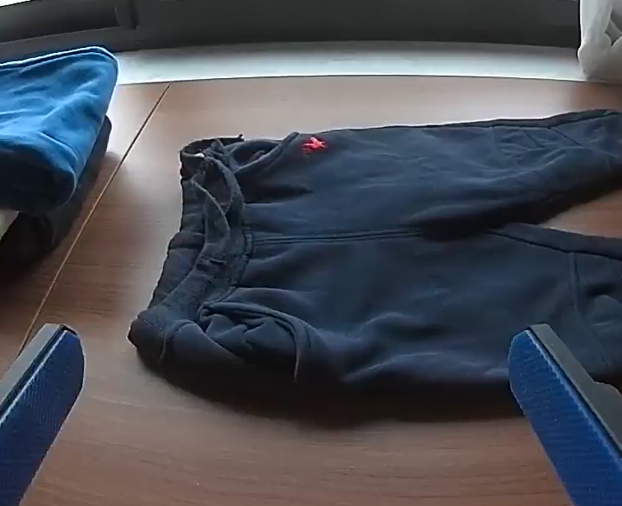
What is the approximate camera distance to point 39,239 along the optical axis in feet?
1.260

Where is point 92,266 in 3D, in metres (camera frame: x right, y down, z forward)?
(-0.178, 0.014, 0.397)

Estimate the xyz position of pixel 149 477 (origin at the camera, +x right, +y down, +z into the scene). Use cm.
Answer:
(-9.2, 13.4, 27.1)

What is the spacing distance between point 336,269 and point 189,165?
0.166 meters

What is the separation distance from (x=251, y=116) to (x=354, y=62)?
0.192m

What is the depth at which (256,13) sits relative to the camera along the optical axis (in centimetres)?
69.4

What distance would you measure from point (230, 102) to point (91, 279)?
300 millimetres

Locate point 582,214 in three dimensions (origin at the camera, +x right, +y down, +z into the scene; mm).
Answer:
(243, -27, 417)

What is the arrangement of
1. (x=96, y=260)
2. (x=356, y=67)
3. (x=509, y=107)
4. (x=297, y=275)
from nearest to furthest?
(x=297, y=275) → (x=96, y=260) → (x=509, y=107) → (x=356, y=67)

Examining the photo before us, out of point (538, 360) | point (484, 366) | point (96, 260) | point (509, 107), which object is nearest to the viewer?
point (538, 360)

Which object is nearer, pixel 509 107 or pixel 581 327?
pixel 581 327

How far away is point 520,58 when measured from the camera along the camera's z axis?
0.669 m

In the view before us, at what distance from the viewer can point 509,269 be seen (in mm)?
367

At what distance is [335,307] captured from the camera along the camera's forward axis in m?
0.350

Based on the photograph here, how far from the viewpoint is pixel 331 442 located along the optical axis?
28.9cm

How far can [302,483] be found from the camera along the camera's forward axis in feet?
0.887

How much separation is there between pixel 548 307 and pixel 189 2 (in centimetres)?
63.6

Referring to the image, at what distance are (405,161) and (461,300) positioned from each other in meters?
0.154

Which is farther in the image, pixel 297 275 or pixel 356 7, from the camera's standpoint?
pixel 356 7

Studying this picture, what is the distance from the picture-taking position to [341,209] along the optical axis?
405 millimetres

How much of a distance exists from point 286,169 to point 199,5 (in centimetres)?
40.6

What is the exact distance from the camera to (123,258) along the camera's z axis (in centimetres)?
40.4

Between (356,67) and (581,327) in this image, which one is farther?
(356,67)
